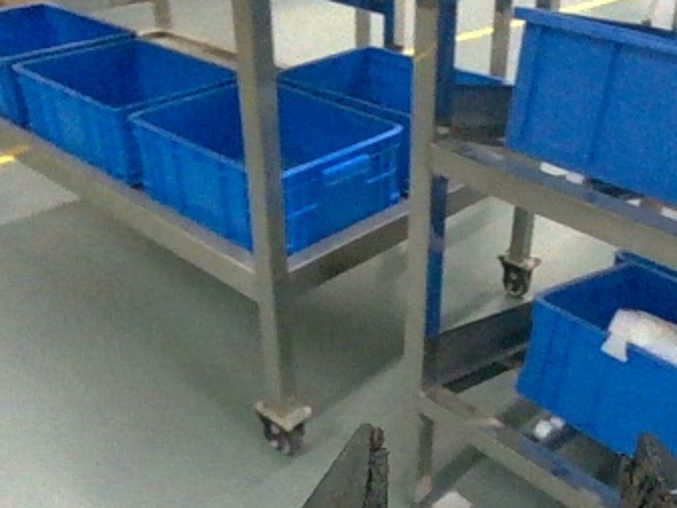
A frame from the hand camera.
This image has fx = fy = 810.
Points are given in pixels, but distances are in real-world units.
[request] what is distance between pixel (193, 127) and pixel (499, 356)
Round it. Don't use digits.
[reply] Seventy-eight centimetres.
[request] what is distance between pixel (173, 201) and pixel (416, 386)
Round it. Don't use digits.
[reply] Sixty-one centimetres.
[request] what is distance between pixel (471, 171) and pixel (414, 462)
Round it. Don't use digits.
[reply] Fifty-five centimetres.
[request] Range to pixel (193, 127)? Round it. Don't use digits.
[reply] One hundred sixty-nine centimetres.
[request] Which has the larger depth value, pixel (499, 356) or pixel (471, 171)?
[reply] Pixel (499, 356).
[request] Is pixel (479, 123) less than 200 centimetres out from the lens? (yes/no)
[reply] Yes.
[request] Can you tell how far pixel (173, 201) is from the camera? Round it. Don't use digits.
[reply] One hundred fifty-six centimetres.
